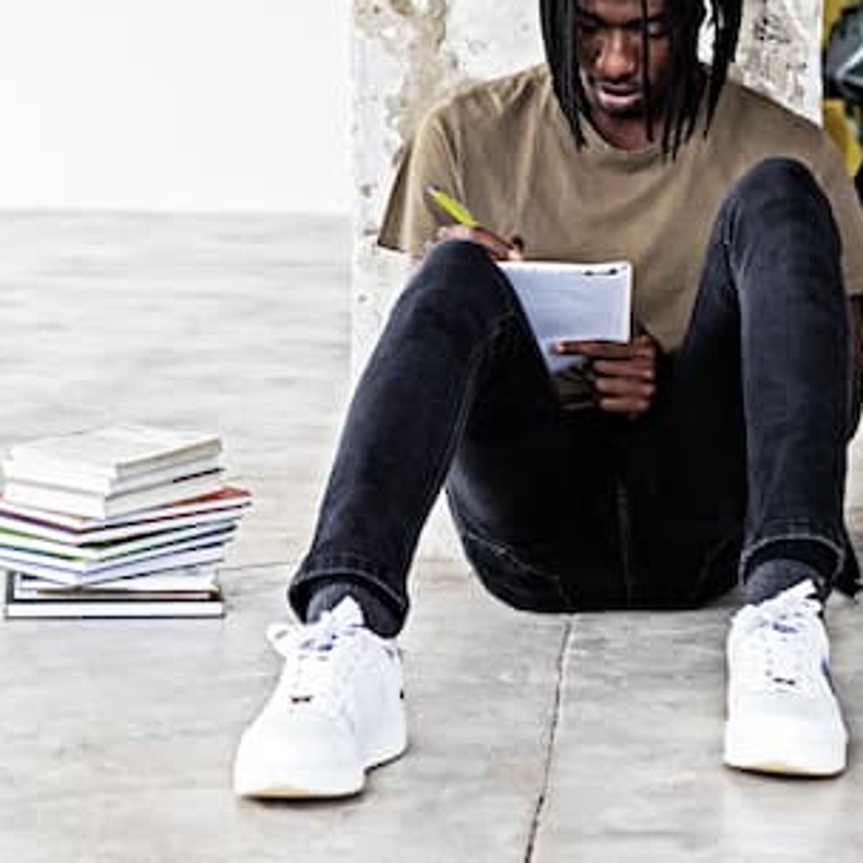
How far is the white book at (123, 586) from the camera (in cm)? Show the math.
Edge pixels: (13, 584), (219, 581)
Physical span ≈ 22.9 cm
Span in the image = √((219 − 13)² + (584 − 581)²) = 206 px
Focal length ≈ 2820 px
Distance from the camera = focal length × physical span ÷ span in the image = 2820 × 22.9 ÷ 206 = 313.5 cm
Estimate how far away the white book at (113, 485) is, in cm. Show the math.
Edge pixels: (5, 482), (222, 471)
Physical span ≈ 23.7 cm
Span in the image = √((222 − 5)² + (482 − 471)²) = 217 px
Distance from the camera = focal length × physical span ÷ span in the image = 2820 × 23.7 ÷ 217 = 308.0 cm
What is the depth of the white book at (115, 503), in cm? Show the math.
Edge pixels: (0, 501), (226, 488)
Physical span ≈ 24.9 cm
Span in the image = √((226 − 0)² + (501 − 488)²) = 226 px
Distance from the camera = focal length × physical span ÷ span in the image = 2820 × 24.9 ÷ 226 = 310.7 cm
